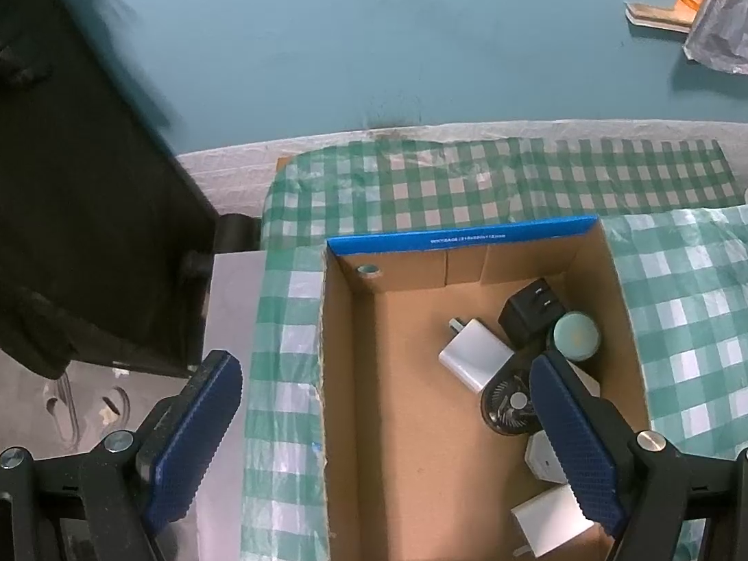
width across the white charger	5 centimeters.
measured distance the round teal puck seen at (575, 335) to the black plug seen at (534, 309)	4 centimeters.
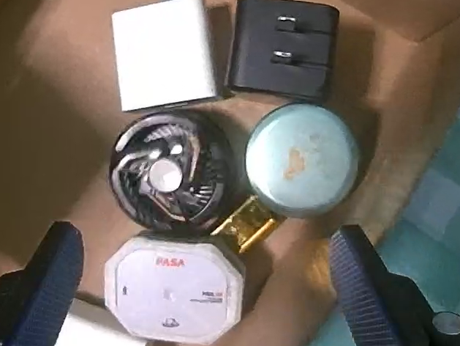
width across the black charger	4 centimeters.
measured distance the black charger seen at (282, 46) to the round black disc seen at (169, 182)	8 centimeters.
